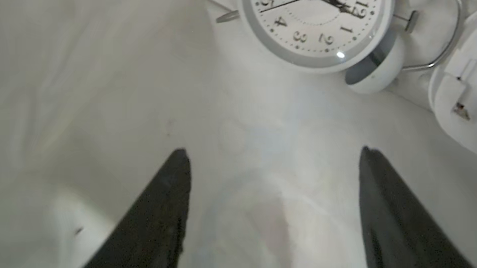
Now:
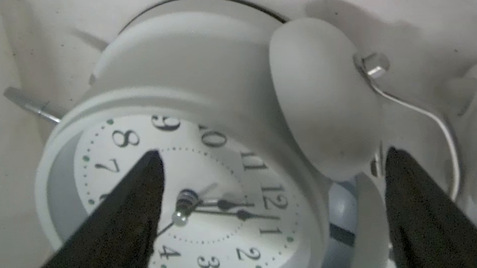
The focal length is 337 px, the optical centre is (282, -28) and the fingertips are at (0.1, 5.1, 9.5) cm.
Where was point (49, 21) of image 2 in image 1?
out of view
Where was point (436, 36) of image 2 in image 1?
out of view
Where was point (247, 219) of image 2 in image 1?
[342, 13]
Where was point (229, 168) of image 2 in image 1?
out of view
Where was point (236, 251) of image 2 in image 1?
[320, 35]
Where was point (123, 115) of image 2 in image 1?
out of view
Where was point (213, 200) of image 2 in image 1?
out of view
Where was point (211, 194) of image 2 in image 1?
out of view
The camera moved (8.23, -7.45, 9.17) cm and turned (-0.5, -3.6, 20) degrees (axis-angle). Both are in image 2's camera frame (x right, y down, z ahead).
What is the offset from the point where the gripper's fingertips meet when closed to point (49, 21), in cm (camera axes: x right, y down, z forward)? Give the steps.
In image 1: out of view, so can't triangulate
Depth ≈ 15.1 cm
Right of the camera ≈ -10.4 cm
Down from the camera ≈ 2.0 cm
Offset = (right, down, depth) - fingertips = (-10.4, 2.0, 15.1) - (0.1, 5.1, 9.5) = (-10.5, -3.1, 5.6) cm
Is that point where the fingertips would close? no
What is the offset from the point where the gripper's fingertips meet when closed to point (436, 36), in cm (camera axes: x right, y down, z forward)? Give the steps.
In image 1: out of view, so can't triangulate
Depth ≈ 12.6 cm
Right of the camera ≈ 5.8 cm
Down from the camera ≈ 2.2 cm
Offset = (right, down, depth) - fingertips = (5.8, 2.2, 12.6) - (0.1, 5.1, 9.5) = (5.7, -2.9, 3.1) cm
Is that point where the fingertips would close? no
